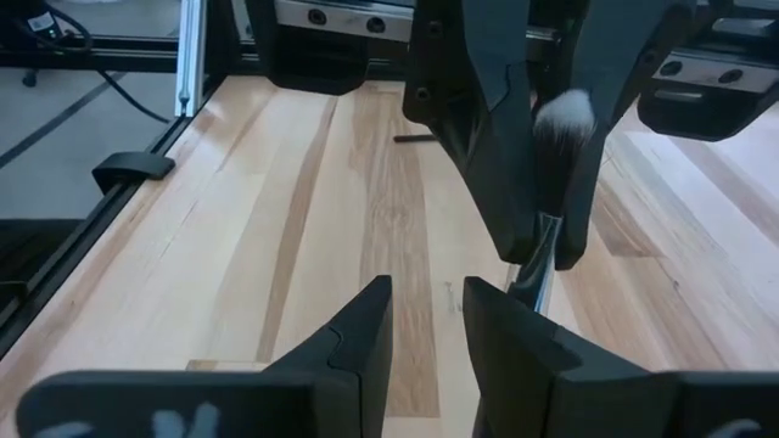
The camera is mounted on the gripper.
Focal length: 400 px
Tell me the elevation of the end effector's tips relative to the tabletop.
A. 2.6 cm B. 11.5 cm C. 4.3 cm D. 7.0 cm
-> B
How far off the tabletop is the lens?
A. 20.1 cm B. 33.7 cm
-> A
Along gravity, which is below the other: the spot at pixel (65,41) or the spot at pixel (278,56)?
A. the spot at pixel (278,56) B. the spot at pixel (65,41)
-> B
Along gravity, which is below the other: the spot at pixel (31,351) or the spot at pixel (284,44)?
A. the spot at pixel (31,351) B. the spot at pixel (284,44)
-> A
